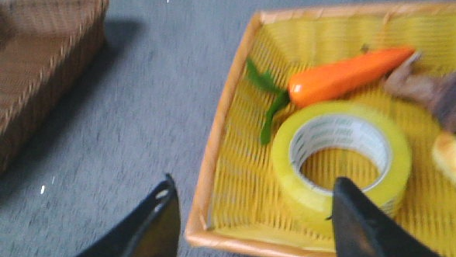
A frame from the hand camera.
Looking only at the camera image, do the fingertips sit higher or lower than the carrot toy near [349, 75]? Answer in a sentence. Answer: In the camera image, the fingertips appear lower than the carrot toy near [349, 75].
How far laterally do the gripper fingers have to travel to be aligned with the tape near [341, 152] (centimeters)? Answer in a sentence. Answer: The off-center distance of the tape near [341, 152] from the gripper centerline is 9.1cm to the right.
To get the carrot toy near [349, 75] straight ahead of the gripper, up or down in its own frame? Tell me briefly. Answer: Shift down.
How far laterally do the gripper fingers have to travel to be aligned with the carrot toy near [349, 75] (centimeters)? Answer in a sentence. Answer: The off-center distance of the carrot toy near [349, 75] from the gripper centerline is 10.4cm to the right.
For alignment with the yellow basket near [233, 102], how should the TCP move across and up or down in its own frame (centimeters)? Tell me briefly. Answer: Move 1.4cm to the left and 6.1cm down.
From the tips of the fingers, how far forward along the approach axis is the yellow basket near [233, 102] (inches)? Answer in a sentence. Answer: The along-axis distance from the fingertips to the yellow basket near [233, 102] works out to 9.9in.
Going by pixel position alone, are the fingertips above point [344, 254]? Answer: Yes.
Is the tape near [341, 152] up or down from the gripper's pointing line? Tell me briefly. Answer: The gripper should go down.
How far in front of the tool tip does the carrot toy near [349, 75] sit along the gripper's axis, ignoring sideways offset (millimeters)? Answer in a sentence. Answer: Along the gripper's pointing direction, the carrot toy near [349, 75] lies ahead of the fingertips by 276mm.
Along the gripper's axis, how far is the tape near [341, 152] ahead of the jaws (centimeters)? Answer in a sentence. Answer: Counting only the direction the gripper points, the tape near [341, 152] is ahead of the jaw tips by 23.2cm.
